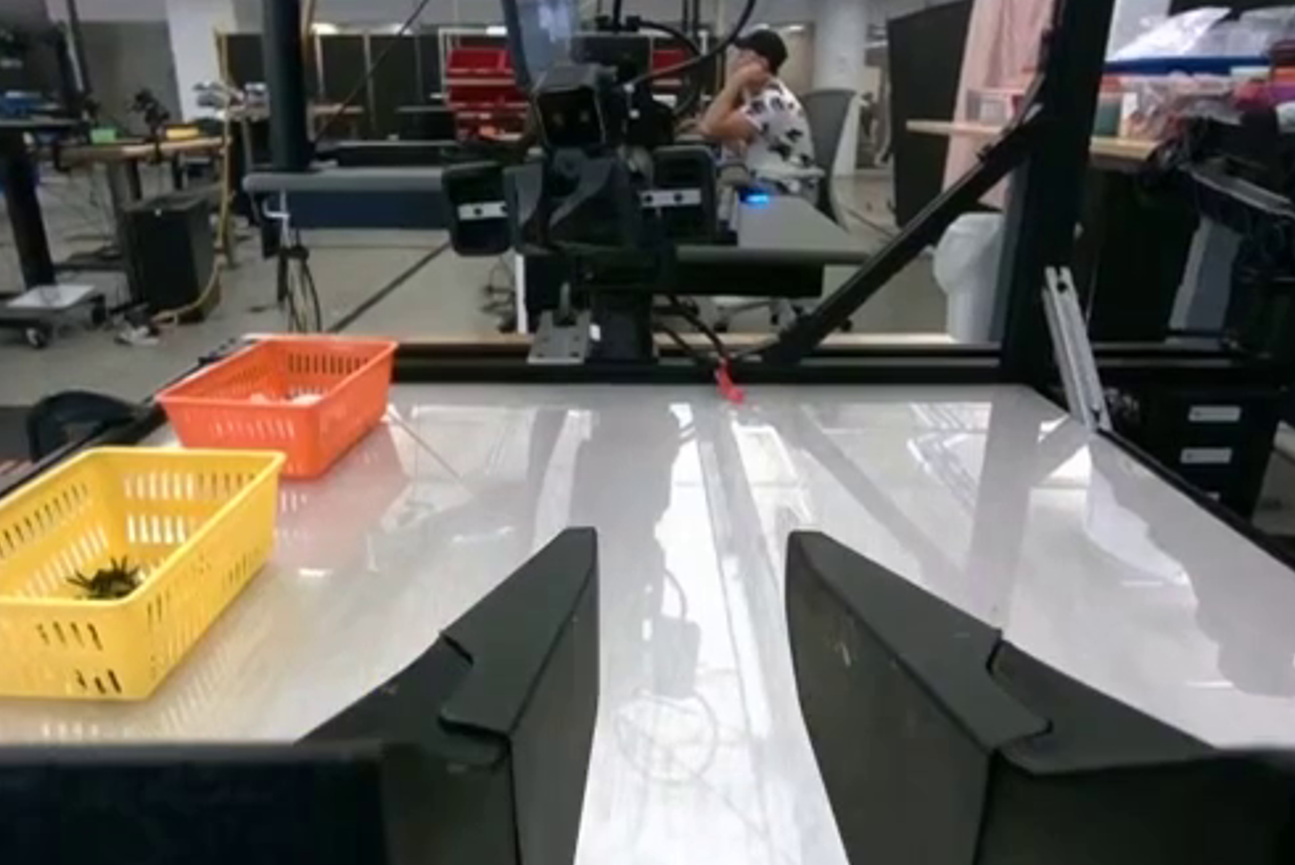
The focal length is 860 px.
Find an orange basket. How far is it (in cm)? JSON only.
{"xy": [244, 408], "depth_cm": 54.3}
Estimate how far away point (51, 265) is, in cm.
414.5
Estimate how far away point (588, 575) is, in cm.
9.0
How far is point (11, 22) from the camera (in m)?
3.64
